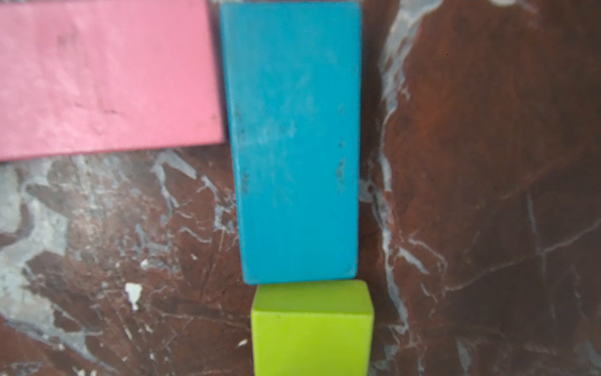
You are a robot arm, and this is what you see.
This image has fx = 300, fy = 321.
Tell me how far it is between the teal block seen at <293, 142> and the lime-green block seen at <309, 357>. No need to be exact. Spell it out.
Fifty millimetres.
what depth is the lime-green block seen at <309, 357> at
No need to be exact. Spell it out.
Seventy-three millimetres.
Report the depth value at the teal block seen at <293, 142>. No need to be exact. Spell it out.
Seventy-one millimetres.
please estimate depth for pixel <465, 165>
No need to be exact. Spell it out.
Eighty-eight millimetres.
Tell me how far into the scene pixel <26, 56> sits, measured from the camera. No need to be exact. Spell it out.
Sixty-six millimetres.
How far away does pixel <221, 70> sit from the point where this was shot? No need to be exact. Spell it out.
Seventy millimetres.
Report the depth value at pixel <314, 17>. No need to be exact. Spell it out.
Sixty-seven millimetres.
